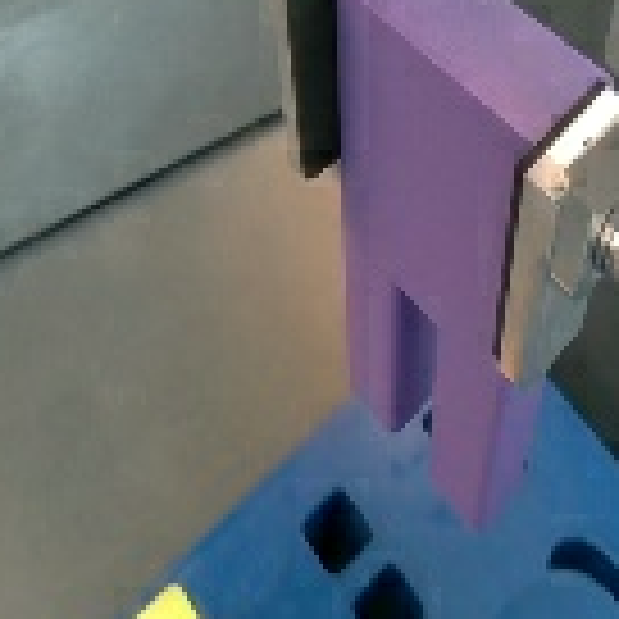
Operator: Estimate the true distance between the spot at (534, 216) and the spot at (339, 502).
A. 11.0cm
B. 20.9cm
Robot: B.
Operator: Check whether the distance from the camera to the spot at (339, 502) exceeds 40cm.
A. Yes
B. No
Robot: B.
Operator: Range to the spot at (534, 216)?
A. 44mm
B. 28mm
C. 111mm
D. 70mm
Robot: C.
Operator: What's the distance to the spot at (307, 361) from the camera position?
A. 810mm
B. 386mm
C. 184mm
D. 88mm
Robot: B.
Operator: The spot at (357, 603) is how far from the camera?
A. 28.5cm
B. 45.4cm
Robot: A.
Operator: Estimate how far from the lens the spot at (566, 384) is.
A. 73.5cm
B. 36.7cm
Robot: B.
